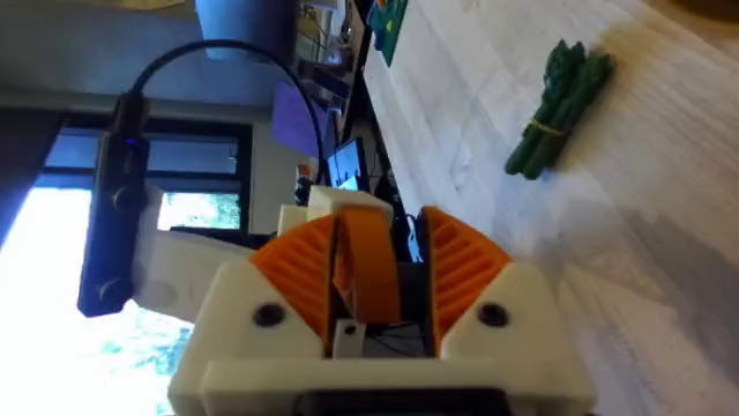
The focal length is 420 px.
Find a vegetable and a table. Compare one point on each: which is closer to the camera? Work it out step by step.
Vegetable: pixel (564, 108), depth: about 27.3 cm
Table: pixel (647, 186), depth: about 22.9 cm
Comparison: 22.9 < 27.3
Closer: table
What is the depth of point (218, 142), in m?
3.308
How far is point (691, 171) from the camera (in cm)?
20.6
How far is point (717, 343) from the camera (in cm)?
19.2
